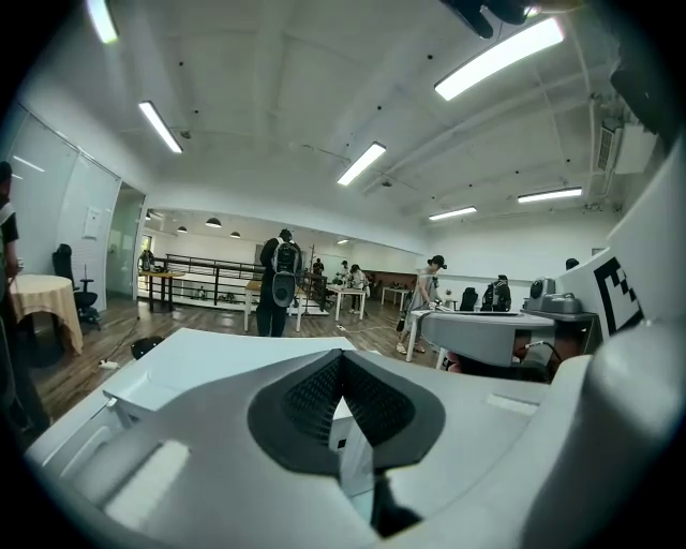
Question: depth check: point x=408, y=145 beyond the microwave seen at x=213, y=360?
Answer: Yep

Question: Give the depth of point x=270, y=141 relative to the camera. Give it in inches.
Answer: About 101.1 inches

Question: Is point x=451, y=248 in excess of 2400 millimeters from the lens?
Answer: Yep

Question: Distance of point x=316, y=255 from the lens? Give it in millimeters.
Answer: About 5024 millimeters

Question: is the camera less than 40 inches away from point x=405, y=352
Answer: Nope

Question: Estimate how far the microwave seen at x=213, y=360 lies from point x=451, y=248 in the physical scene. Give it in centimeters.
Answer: About 595.1 centimeters

